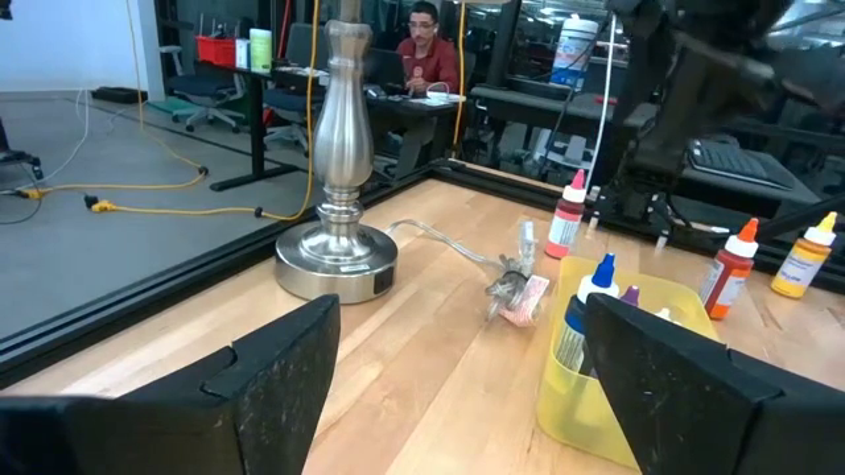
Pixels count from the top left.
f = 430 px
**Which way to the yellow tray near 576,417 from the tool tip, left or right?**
Right.

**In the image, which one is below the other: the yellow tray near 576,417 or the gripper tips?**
The yellow tray near 576,417.

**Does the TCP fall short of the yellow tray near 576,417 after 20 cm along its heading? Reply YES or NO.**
NO.

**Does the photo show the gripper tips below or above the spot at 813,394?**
Above.

